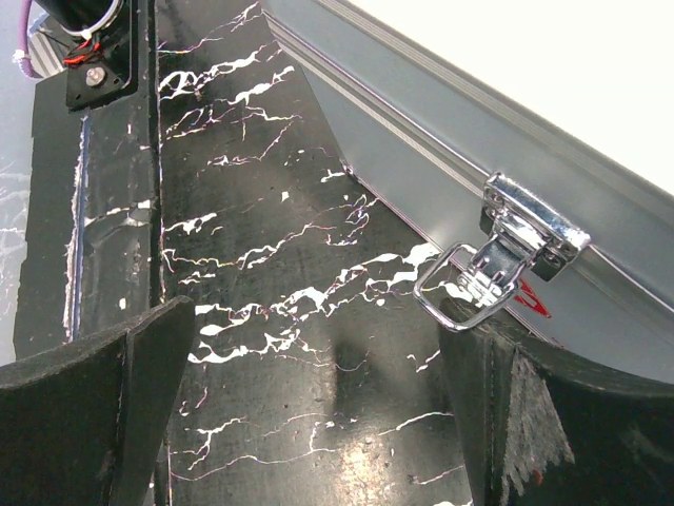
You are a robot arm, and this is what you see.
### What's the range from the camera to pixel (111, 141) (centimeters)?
Somewhere near 34.7 centimeters.

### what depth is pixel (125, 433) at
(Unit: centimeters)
The depth is 9.7 centimeters.

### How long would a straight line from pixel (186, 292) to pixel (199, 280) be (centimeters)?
1.2 centimeters

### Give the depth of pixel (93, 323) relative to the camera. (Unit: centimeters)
Roughly 29.3 centimeters from the viewpoint.

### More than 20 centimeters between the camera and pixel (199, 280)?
yes

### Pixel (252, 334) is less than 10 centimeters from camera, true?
no

